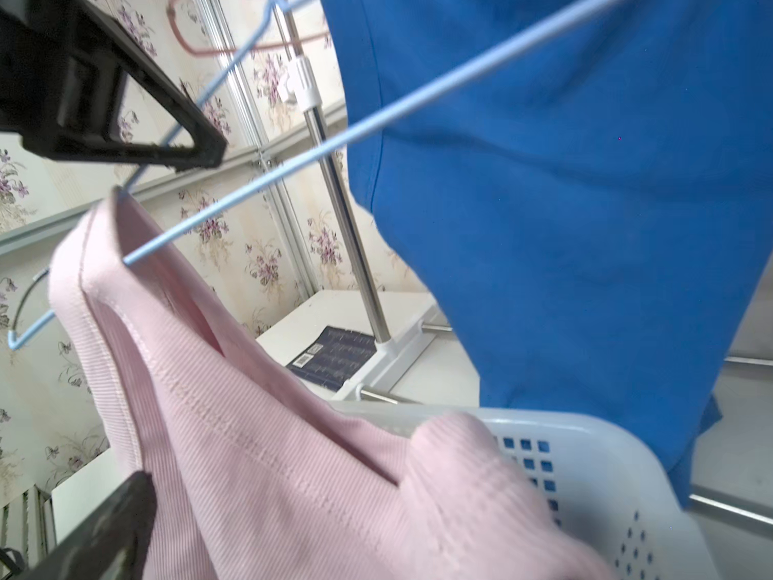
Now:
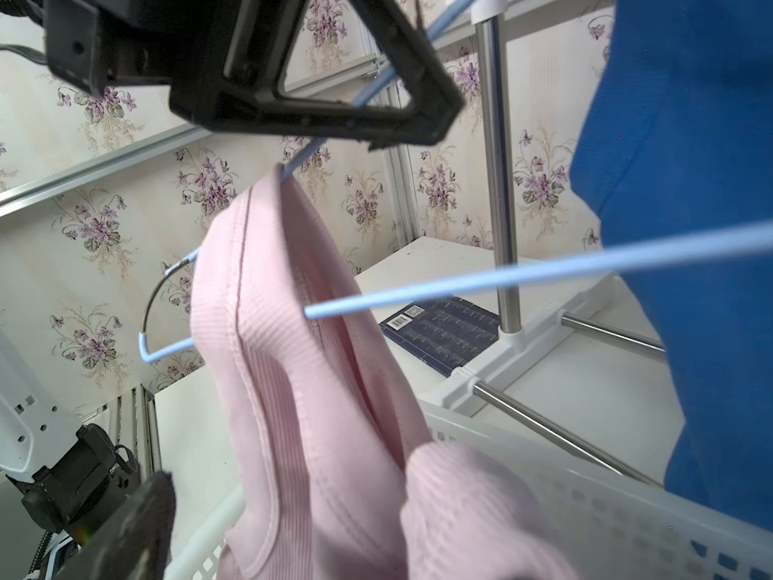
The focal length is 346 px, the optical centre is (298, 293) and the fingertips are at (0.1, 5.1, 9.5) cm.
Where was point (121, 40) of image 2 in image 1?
out of view
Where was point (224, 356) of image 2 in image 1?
[74, 314]
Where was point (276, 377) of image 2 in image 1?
[118, 324]
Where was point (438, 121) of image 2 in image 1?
[211, 152]
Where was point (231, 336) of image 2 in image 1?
[77, 293]
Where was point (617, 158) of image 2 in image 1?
[368, 179]
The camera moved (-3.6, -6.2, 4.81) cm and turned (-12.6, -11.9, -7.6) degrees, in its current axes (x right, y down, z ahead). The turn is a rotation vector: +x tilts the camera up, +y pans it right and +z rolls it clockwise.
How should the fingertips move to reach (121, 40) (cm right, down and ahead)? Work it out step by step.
Match in image 1: out of view, so can't triangulate
Depth by eye ≈ 8.6 cm
Right of the camera ≈ -4.4 cm
Down from the camera ≈ -5.9 cm
From the fingertips = (right, down, depth) - fingertips = (-4.4, -5.9, 8.6) - (0.1, 5.1, 9.5) = (-4.5, -11.0, -0.9) cm
Is that point where the fingertips would close? no
